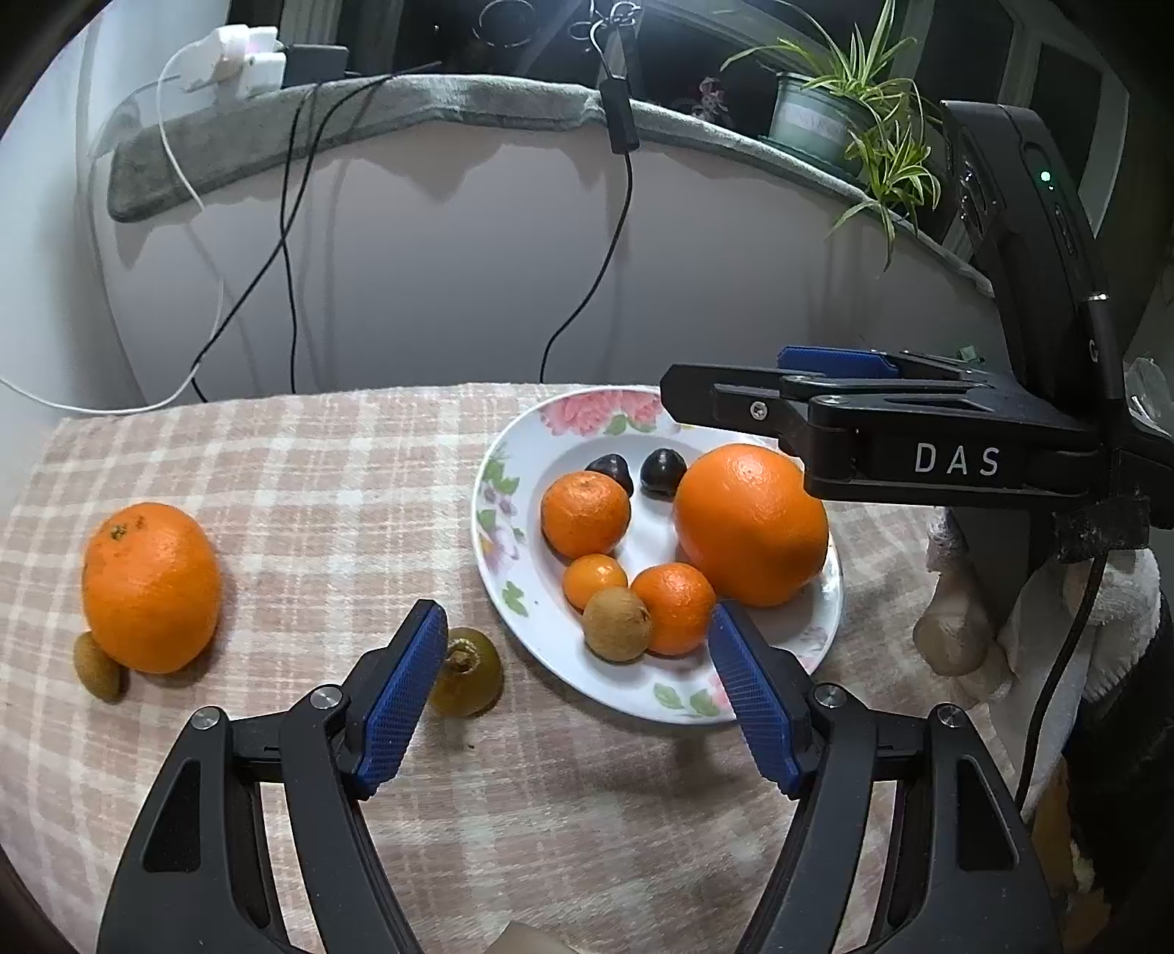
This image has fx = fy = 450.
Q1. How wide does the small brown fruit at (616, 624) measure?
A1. approx. 0.9 in

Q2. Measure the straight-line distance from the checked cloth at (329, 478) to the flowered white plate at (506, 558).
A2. approx. 4.5 in

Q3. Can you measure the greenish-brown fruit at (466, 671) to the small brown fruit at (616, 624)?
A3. approx. 2.1 in

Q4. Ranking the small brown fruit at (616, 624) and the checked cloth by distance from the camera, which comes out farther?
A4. the checked cloth

